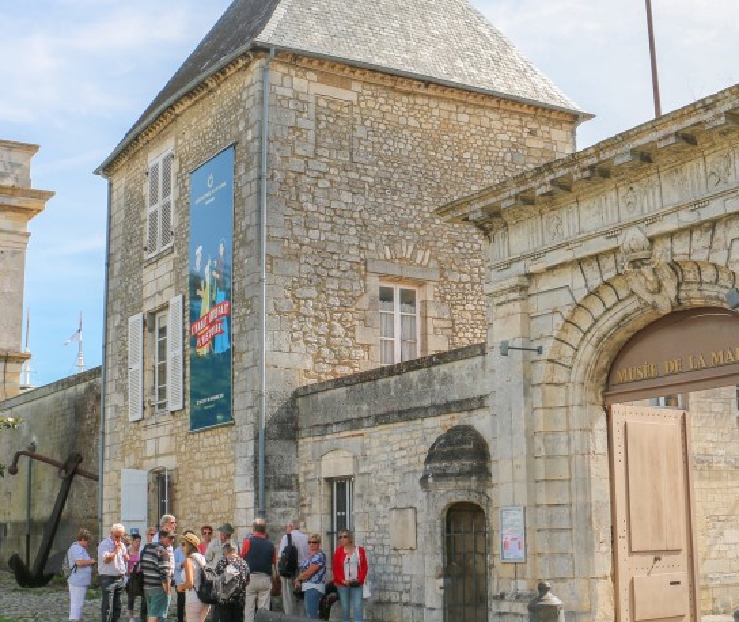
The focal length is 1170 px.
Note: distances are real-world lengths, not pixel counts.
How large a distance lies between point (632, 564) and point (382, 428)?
337 cm

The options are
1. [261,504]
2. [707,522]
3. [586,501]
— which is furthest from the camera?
[707,522]

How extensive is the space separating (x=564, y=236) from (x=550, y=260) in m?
0.27

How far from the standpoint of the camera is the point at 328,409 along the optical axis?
14155 millimetres

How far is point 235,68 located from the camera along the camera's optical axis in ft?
51.3

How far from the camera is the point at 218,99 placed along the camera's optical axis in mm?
16293

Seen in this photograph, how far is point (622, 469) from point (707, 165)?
3142 millimetres

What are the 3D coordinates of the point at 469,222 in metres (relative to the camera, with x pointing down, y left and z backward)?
(-0.92, -1.03, -12.10)

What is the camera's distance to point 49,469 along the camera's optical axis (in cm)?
2247

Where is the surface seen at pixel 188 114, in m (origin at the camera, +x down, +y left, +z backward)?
(-2.88, 2.66, -17.23)

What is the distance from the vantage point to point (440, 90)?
16.5 m

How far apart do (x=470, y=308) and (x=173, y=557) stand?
594 centimetres

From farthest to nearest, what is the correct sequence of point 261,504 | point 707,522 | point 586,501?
point 707,522 → point 261,504 → point 586,501

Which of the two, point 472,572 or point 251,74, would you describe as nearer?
point 472,572

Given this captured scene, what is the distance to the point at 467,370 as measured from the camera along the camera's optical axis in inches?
479

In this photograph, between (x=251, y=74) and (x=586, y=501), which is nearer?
(x=586, y=501)

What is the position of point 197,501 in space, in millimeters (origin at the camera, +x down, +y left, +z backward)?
(2572, 2315, -15883)

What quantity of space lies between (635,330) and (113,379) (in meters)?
10.7

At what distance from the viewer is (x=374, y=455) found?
13391 mm

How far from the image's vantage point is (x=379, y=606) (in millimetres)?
13036

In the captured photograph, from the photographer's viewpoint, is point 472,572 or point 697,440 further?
point 697,440

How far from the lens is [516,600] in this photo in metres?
11.0

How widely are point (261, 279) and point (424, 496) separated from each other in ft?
12.7
